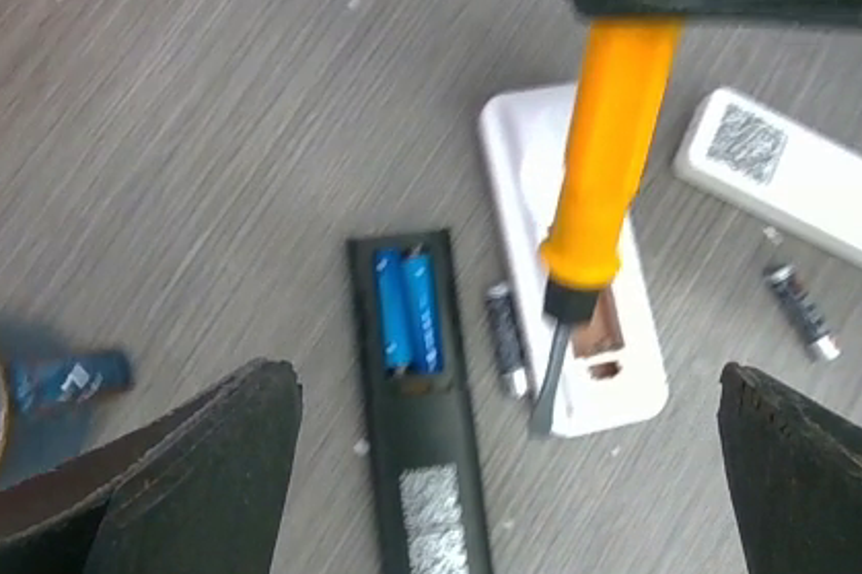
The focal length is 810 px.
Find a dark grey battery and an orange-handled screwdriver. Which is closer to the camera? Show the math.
Dark grey battery: at (805, 317), depth ~ 32.5 cm
Orange-handled screwdriver: at (632, 50), depth ~ 14.8 cm
Comparison: 14.8 < 32.5
Closer: orange-handled screwdriver
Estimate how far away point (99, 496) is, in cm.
8.4
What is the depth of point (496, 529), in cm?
30.2
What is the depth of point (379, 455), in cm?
28.9
